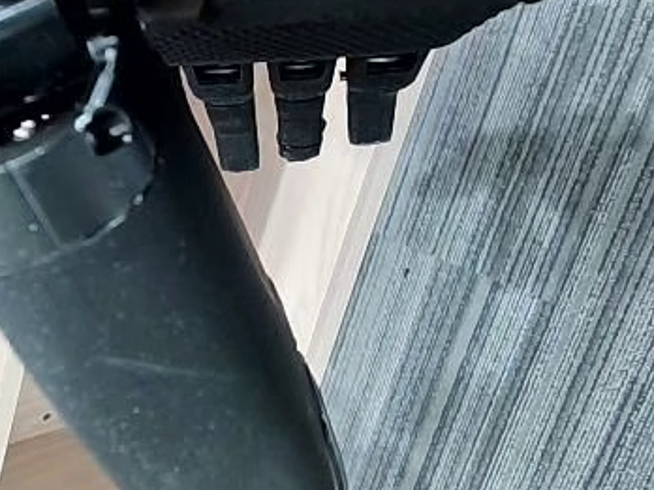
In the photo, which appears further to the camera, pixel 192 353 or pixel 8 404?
pixel 8 404

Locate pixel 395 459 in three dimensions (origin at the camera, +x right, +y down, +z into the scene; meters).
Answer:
(0.074, 0.245, 0.705)

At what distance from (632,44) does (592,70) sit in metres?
0.037

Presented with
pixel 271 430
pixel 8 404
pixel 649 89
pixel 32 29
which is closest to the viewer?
pixel 32 29

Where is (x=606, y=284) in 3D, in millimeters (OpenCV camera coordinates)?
(257, 35, 601)

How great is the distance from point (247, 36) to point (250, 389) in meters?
0.043

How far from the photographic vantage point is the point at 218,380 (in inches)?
2.58

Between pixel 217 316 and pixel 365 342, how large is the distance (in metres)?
0.659

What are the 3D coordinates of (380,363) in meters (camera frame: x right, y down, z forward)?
(0.058, 0.138, 0.705)

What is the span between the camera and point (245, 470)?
0.073 meters

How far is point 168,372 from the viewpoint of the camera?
62 millimetres

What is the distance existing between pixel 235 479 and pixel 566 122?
0.607 m

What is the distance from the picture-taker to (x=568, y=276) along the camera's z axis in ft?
2.017

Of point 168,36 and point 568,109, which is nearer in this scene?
point 168,36

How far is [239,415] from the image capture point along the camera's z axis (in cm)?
6.9

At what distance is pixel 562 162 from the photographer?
611mm

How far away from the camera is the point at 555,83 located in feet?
2.003

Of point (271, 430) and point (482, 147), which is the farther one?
point (482, 147)

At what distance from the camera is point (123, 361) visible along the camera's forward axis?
6.0 cm

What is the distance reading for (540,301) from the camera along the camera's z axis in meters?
0.628

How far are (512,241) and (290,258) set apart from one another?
0.781 feet

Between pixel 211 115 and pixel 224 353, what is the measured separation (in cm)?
9.5

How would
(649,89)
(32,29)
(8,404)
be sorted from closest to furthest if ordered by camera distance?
(32,29) < (8,404) < (649,89)
